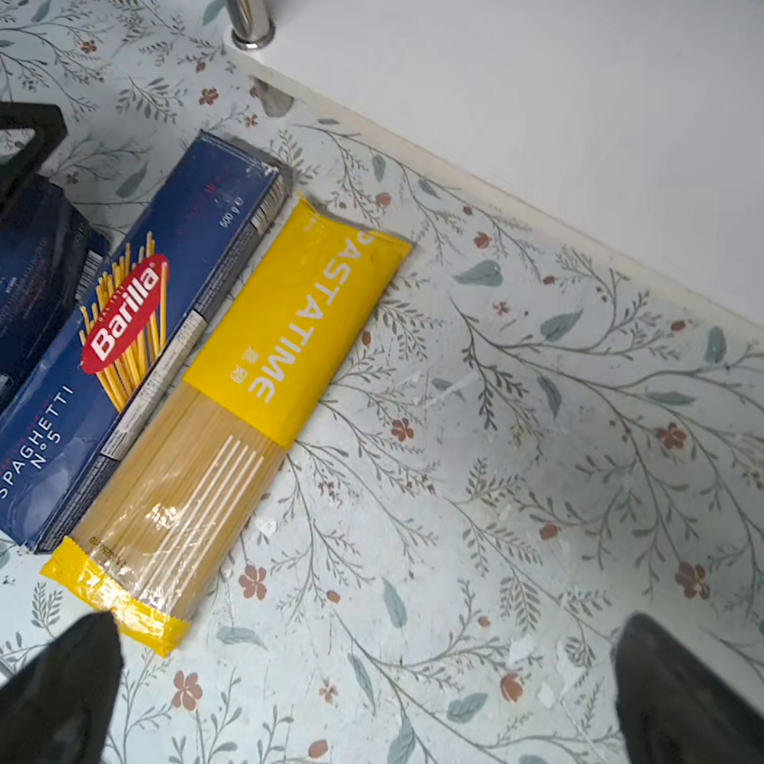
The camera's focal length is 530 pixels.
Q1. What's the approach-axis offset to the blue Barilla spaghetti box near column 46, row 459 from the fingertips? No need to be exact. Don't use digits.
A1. Nineteen centimetres

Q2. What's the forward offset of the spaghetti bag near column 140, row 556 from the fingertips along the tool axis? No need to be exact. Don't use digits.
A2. Fifteen centimetres

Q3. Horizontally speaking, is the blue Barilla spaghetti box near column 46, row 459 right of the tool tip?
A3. No

